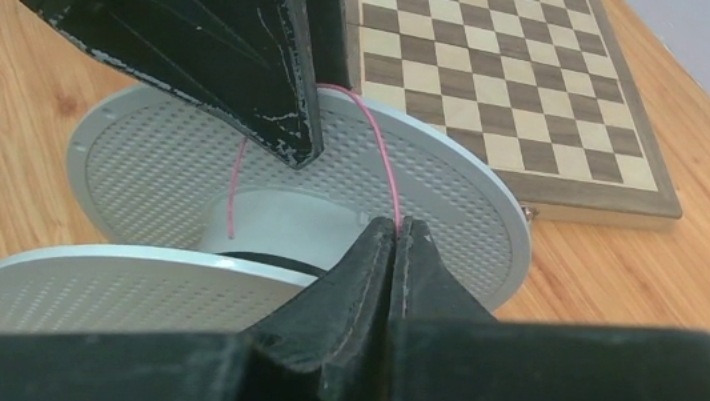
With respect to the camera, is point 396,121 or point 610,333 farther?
point 396,121

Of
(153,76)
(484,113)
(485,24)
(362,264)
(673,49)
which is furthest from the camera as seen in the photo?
(673,49)

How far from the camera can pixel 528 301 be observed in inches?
15.36

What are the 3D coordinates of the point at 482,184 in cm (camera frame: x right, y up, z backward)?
(4.4, 0.6, -19.2)

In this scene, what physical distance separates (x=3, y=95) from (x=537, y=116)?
0.37m

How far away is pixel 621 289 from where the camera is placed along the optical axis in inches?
16.42

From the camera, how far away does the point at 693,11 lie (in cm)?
56.9

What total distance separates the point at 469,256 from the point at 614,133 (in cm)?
32.0

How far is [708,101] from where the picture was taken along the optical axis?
1.883 ft

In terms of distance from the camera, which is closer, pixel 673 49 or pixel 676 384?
pixel 676 384

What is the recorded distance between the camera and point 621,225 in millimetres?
446

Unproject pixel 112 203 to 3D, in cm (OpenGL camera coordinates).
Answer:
(-9.3, -0.1, -23.1)

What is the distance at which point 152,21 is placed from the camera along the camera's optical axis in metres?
0.15

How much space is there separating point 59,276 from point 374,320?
3.93 inches

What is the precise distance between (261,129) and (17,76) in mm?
277

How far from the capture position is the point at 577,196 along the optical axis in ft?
1.38

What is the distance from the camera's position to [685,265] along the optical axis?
44.7 cm

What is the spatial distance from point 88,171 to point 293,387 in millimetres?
203

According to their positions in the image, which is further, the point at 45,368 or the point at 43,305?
the point at 43,305

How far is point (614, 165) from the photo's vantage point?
447 mm

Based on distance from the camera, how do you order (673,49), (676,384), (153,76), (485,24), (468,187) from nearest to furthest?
(676,384), (153,76), (468,187), (485,24), (673,49)

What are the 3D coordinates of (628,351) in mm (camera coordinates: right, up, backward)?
(16, -9, -32)

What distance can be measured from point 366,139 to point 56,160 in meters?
0.25
